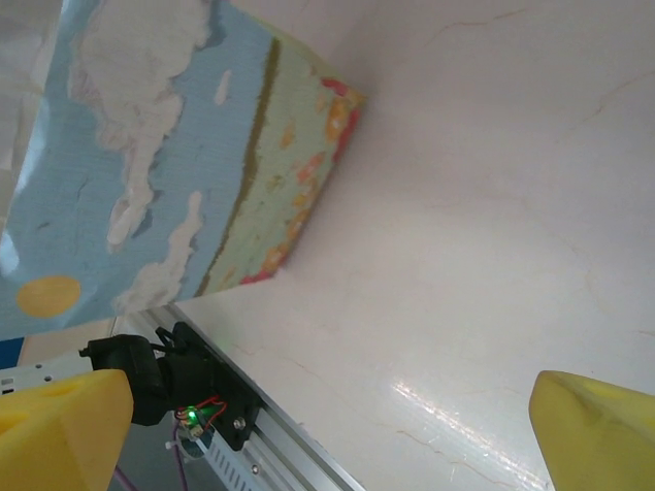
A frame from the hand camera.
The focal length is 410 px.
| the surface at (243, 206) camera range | 12.3 inches. |
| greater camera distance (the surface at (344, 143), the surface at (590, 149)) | The surface at (344, 143). |
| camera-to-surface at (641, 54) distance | 10.5 inches. |
